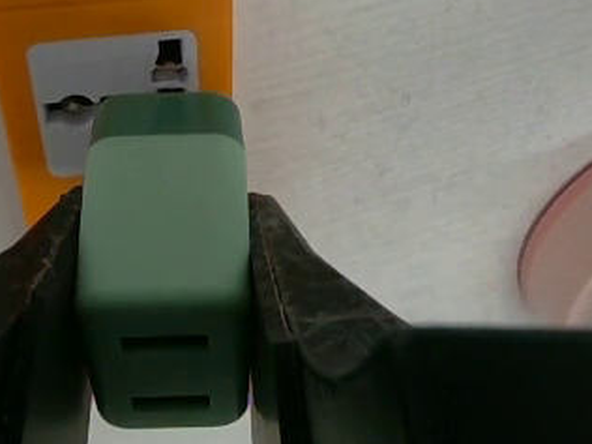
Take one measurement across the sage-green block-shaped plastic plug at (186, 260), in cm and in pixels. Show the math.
Actual span ≈ 2.5 cm
Edge pixels: (79, 260), (248, 260)
Span in pixels = 248 − 79 = 169 px
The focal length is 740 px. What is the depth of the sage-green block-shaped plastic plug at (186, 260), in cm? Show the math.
Distance from the camera = focal length × actual span ÷ span in pixels = 740 × 2.5 ÷ 169 = 10.9 cm
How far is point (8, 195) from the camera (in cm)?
20.5
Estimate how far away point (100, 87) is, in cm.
15.0
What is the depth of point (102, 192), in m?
0.116
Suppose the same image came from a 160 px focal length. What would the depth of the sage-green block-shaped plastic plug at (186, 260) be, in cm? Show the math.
Distance from the camera = focal length × actual span ÷ span in pixels = 160 × 2.5 ÷ 169 = 2.4 cm
